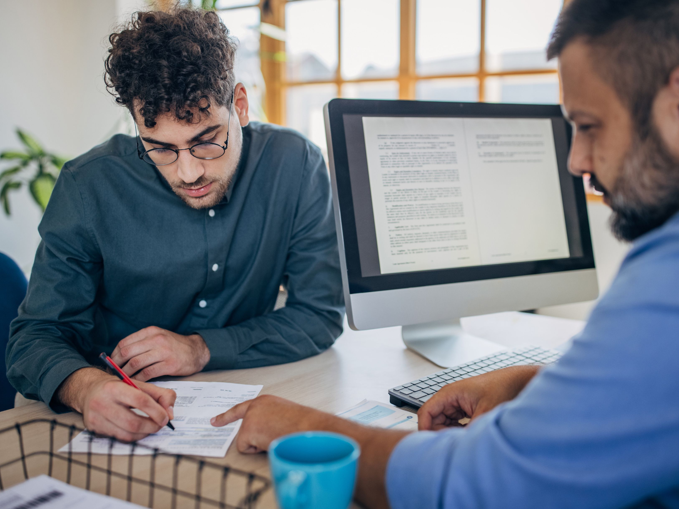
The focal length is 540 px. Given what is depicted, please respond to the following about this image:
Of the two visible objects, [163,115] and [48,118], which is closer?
[163,115]

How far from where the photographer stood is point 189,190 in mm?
1163

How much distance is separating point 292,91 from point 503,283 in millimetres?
2707

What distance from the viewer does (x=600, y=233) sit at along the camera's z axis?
2.28 metres

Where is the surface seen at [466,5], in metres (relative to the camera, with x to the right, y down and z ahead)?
(0.68, -1.33, 2.87)

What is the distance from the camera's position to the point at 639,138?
1.72ft

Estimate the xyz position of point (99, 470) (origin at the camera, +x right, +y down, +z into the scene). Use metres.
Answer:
(-0.30, 0.27, 0.66)

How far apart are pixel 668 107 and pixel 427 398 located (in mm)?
528

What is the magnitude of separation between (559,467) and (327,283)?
0.84m

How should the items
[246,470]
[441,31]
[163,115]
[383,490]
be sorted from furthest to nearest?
[441,31] > [163,115] > [246,470] > [383,490]

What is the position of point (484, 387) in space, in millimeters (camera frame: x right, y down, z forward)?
(208, 191, 766)

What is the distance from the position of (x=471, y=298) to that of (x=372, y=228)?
267 millimetres

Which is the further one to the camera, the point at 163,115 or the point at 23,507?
the point at 163,115

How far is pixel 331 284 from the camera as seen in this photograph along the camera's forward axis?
4.08 feet

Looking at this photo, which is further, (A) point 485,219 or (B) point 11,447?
(A) point 485,219

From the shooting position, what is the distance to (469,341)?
1183mm

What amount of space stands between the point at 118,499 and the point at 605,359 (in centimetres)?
52

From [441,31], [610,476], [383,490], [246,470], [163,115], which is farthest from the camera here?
[441,31]

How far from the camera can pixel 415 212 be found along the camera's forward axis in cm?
105

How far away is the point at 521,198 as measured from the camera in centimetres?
118

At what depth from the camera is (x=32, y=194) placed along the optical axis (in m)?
2.67

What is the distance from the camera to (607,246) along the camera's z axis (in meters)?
2.26

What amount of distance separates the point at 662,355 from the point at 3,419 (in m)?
0.90
